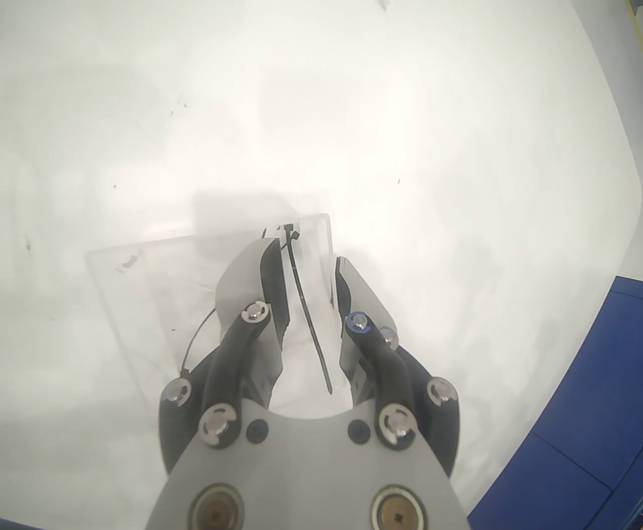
Prompt: Which of these is closer to the viewer: pixel (408,333) or pixel (227,89)?
Response: Pretty sure it's pixel (227,89).

Prompt: I want to know how far pixel (89,487) is from pixel (408,333). Give it in cm.
Response: About 24.7 cm, straight-line.

Prompt: how far pixel (532,348) from pixel (249,248)
Give it in cm.
Response: Roughly 34.3 cm.

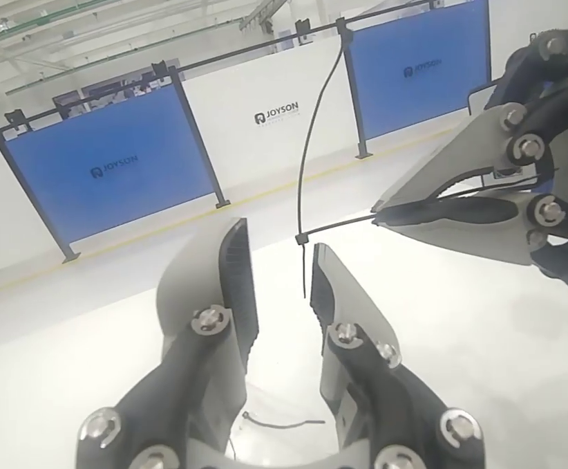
Prompt: Which of these is closer to the viewer: pixel (257,449) or pixel (165,306)?
Response: Pretty sure it's pixel (165,306).

Prompt: I want to know how far pixel (32,303) is from pixel (93,274). Give it in cm.
Response: About 47.7 cm, straight-line.

Prompt: how far pixel (257,449) from pixel (491,124)
Give it in cm.
Response: Roughly 26.9 cm.

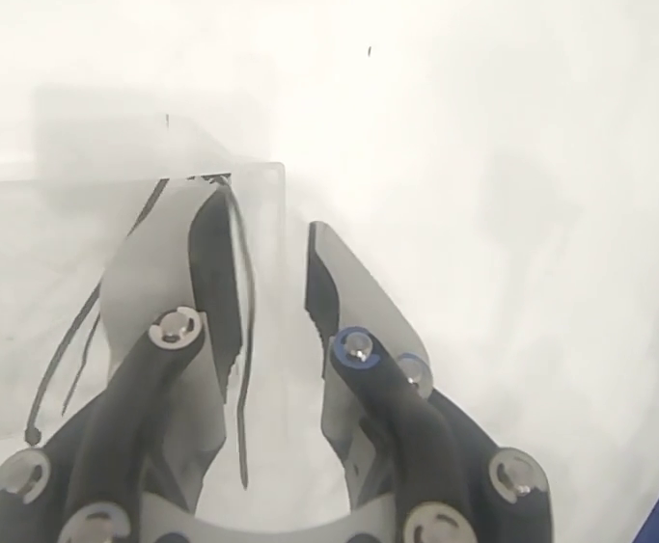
Prompt: Which of these is closer to the viewer: pixel (411,405) or pixel (200,101)?
Response: Pretty sure it's pixel (411,405).

Prompt: I want to know how far pixel (272,391) is from pixel (518,398). Give it in cm.
Response: About 14.7 cm, straight-line.

Prompt: how far pixel (411,405) from pixel (20,178)
Give it in cm.
Response: Roughly 12.4 cm.

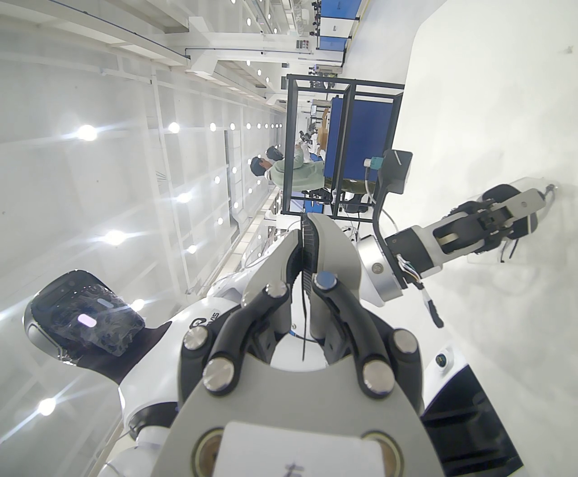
Prompt: Which of these is closer to the viewer: pixel (209,266) or pixel (176,287)?
Response: Pretty sure it's pixel (176,287).

Prompt: I want to know how far pixel (209,266) is from pixel (151,100). Give it in cm.
Response: About 382.4 cm, straight-line.

Prompt: how far pixel (398,342) from pixel (176,287)
Give it in cm.
Response: Roughly 525.2 cm.

